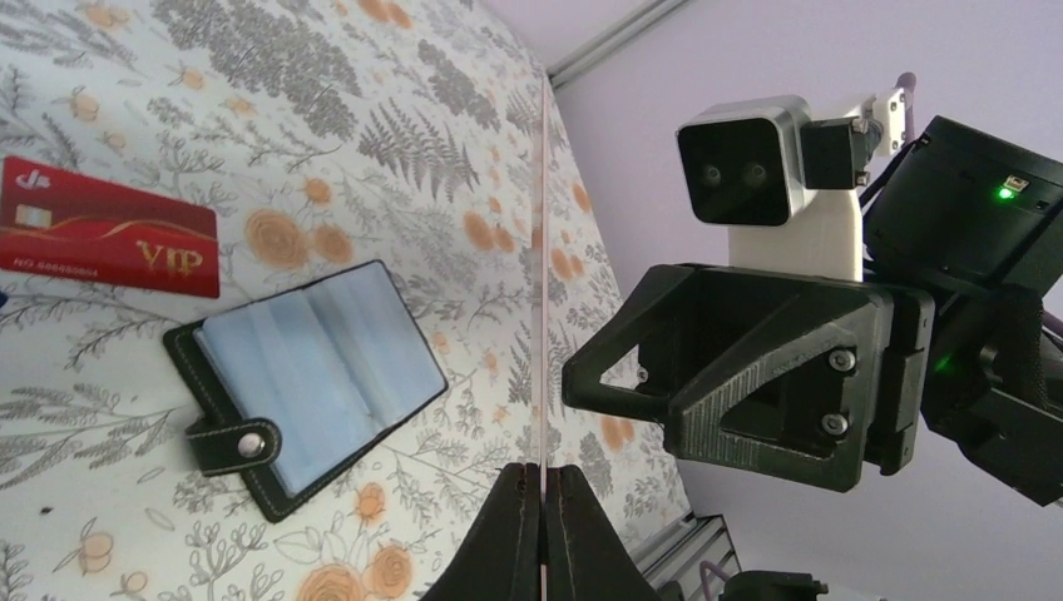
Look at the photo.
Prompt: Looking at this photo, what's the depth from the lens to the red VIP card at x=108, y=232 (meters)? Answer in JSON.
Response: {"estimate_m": 0.25}

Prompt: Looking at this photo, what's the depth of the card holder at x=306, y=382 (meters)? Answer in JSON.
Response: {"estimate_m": 0.29}

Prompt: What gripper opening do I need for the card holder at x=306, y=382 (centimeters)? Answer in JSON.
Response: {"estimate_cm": 10}

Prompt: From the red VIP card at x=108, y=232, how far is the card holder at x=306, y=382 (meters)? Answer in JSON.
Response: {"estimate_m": 0.11}

